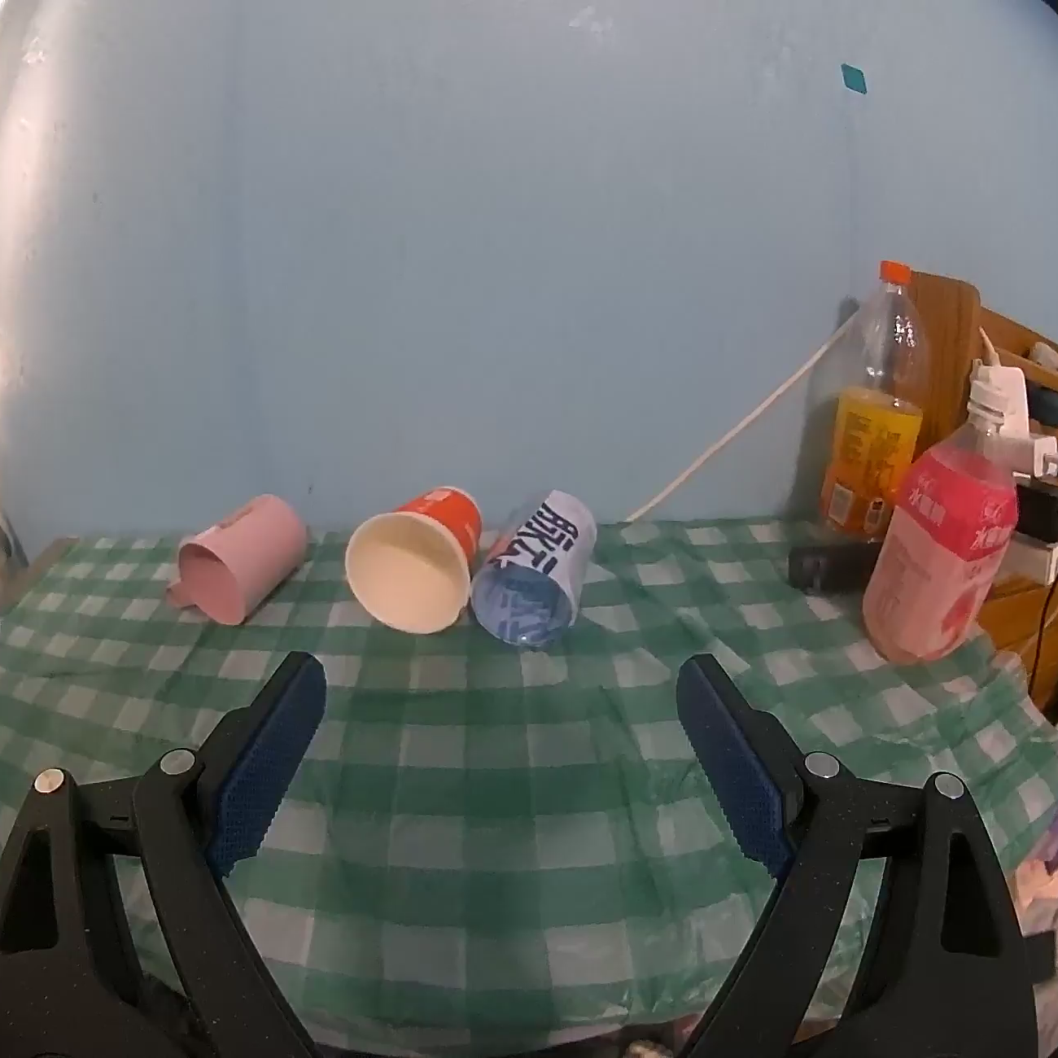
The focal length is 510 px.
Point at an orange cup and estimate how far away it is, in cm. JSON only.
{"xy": [411, 556], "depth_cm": 34.0}
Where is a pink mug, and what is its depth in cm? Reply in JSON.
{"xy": [244, 556], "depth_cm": 33.0}
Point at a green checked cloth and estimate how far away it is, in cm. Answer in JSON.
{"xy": [502, 857], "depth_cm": 19.8}
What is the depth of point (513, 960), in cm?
15.1
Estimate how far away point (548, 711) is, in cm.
27.8
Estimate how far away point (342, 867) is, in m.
0.189
